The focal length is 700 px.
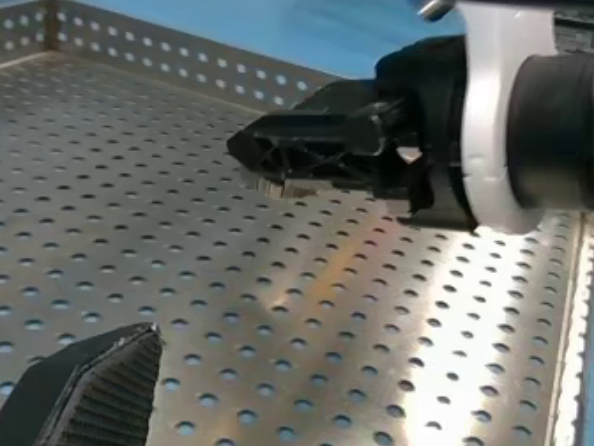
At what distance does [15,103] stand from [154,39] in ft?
0.35

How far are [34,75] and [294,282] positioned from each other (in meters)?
0.26

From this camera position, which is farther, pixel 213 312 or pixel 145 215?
pixel 145 215

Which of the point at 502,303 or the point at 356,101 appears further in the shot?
the point at 502,303

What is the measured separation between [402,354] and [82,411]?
0.20 m

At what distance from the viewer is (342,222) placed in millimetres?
347

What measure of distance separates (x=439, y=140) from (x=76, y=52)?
36.7 centimetres

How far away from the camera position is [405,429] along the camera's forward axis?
234mm

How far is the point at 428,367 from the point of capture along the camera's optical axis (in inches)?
10.35

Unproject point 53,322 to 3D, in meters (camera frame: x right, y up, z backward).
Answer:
(-0.088, -0.036, -0.254)

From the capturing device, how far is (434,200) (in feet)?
0.72

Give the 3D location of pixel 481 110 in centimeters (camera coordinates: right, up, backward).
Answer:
(5.2, 3.1, -19.3)

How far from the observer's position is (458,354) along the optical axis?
0.28m

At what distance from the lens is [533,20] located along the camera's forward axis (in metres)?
0.19

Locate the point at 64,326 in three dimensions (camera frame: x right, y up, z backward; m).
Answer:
(-0.084, -0.038, -0.253)

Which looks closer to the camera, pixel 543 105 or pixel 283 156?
pixel 543 105

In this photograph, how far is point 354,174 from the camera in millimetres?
229

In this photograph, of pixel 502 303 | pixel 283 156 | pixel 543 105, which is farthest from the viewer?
pixel 502 303

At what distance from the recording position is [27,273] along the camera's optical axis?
27.6cm

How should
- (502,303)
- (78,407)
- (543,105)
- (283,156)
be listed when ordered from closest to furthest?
(78,407) → (543,105) → (283,156) → (502,303)

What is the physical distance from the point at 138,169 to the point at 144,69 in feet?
0.47

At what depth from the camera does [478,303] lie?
0.996 ft

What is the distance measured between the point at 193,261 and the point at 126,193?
66 mm
